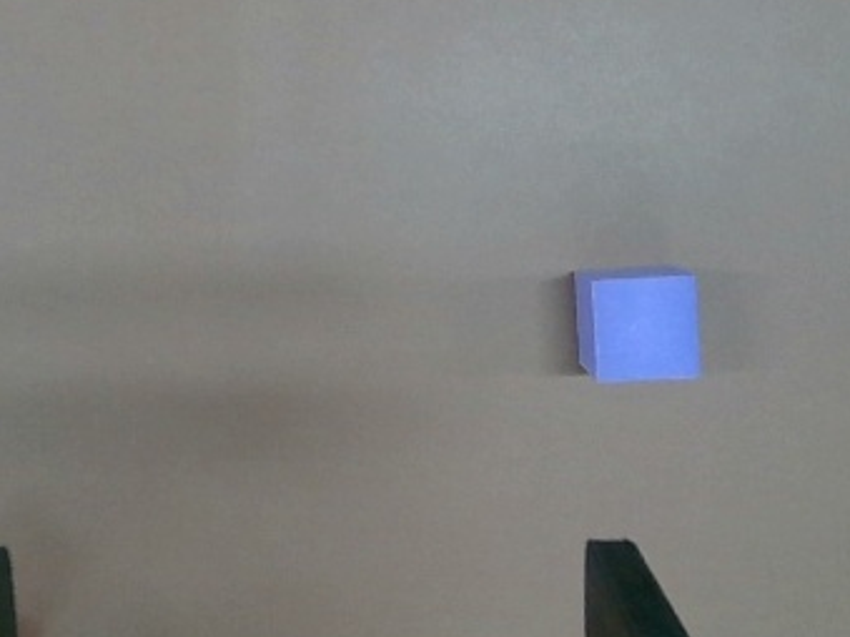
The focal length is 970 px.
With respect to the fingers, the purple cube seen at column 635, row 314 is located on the right.
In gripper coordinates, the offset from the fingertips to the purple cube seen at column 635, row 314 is 16.9 cm right, 4.7 cm down and 38.7 cm forward.
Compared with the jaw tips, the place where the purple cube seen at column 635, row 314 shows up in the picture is higher.
